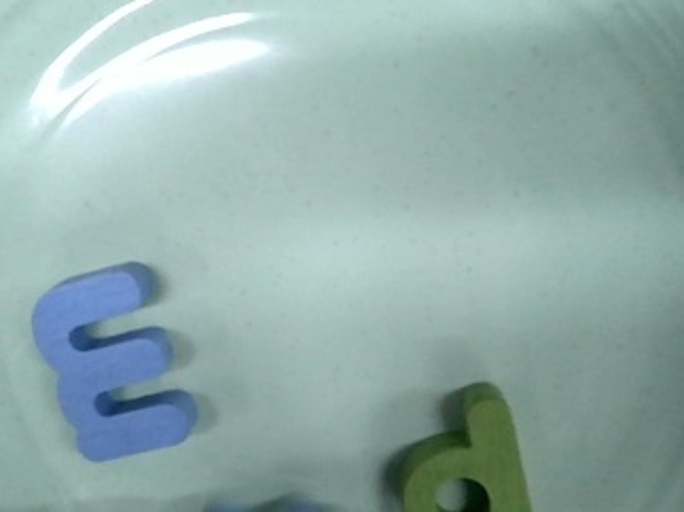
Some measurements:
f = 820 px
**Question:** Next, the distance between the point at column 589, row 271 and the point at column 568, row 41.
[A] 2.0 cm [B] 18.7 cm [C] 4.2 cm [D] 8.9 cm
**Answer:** C

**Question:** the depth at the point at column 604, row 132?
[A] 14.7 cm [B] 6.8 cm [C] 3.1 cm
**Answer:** A

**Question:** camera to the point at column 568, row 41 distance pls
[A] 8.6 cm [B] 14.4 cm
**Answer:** B

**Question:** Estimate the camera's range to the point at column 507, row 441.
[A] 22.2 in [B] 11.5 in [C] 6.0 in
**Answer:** C

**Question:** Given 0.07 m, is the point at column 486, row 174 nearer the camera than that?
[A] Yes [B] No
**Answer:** B

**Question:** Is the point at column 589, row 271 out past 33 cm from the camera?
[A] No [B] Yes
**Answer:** A

